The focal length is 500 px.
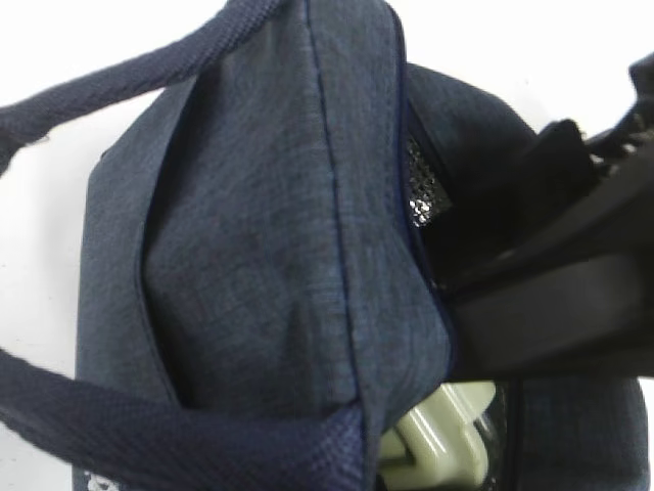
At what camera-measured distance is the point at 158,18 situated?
1.283 ft

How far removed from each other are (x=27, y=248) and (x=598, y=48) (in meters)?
0.507

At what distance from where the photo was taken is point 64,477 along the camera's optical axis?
309 mm

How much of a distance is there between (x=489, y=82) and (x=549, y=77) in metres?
0.057

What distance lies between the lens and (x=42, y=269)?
1.102ft

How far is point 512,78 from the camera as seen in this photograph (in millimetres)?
453

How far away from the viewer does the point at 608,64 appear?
0.471 metres

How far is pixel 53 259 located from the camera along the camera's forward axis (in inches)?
13.32

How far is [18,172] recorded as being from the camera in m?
0.349

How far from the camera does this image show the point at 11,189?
0.345 metres

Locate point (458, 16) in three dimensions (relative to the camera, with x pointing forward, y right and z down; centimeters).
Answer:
(45.6, 11.6, -19.4)

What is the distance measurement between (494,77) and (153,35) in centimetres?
28.9

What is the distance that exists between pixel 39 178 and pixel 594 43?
0.486 m

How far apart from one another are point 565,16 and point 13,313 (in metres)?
0.518

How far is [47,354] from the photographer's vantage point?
32.5 cm

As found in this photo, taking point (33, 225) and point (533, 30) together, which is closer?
point (33, 225)

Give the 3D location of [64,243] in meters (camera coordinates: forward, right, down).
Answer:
(0.342, -0.179, 0.008)

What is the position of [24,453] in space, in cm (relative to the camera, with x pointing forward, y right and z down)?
(30.9, -18.8, 13.6)

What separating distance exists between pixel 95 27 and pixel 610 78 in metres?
0.445
